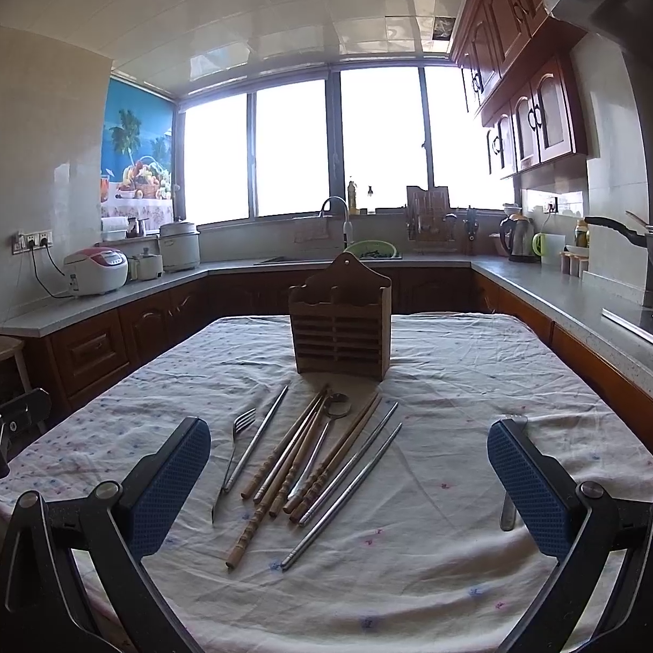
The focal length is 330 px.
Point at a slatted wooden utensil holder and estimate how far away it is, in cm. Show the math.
Location: (342, 307)
Opposite edges: (338, 372), (341, 253)
Apparent span = √((341 - 338)² + (372 - 253)²) = 119 px
True span ≈ 19.0 cm
Depth = focal length · true span / apparent span = 330 · 19.0 / 119 = 52.7 cm
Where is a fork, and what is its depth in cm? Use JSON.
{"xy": [244, 421], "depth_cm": 38.9}
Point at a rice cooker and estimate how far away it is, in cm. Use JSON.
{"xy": [178, 237], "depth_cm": 176.9}
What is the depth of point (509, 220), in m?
1.518
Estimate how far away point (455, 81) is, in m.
1.886
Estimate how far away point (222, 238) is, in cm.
231.9
